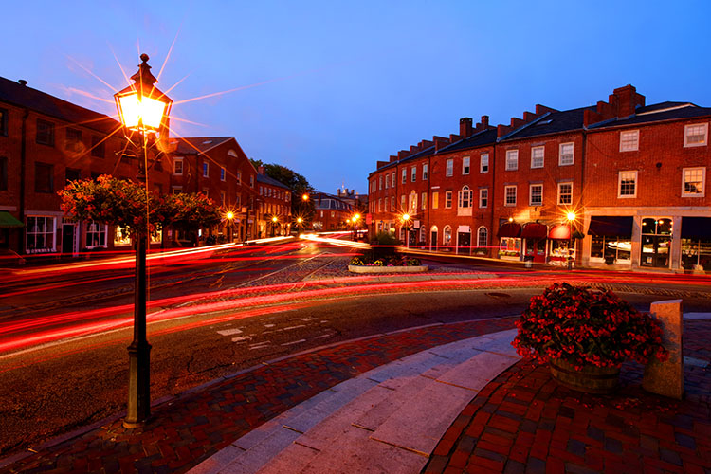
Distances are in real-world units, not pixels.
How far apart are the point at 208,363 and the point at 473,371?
467 centimetres

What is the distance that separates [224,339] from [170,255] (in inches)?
965

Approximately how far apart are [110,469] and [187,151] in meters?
47.3

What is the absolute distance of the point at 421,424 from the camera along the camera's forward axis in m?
4.32

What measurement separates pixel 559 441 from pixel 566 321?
4.56 feet

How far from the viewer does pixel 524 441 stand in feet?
12.6

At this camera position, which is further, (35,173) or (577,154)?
(577,154)

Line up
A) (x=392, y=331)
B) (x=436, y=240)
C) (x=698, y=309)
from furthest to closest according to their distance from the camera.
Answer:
(x=436, y=240), (x=698, y=309), (x=392, y=331)

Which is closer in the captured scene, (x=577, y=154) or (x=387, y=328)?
(x=387, y=328)

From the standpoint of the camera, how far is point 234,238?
53844 mm

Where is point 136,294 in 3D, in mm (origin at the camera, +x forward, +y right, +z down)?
(4703, -2767, 726)

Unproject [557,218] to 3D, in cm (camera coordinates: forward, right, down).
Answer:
(3127, 1704, -156)

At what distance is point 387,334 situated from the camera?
28.3ft

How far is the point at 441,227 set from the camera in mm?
41719

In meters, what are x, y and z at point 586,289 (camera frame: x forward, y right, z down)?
(5.16, 3.21, 0.73)

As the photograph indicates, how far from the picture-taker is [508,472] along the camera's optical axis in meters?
3.40

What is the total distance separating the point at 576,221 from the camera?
30406 millimetres

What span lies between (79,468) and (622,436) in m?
5.63

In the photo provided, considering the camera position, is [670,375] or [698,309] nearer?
[670,375]

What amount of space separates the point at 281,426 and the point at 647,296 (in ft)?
52.8

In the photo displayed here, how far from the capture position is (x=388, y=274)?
61.6ft

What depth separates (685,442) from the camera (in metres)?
3.79

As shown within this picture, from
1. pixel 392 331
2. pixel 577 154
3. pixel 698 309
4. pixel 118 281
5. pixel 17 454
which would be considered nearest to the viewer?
pixel 17 454
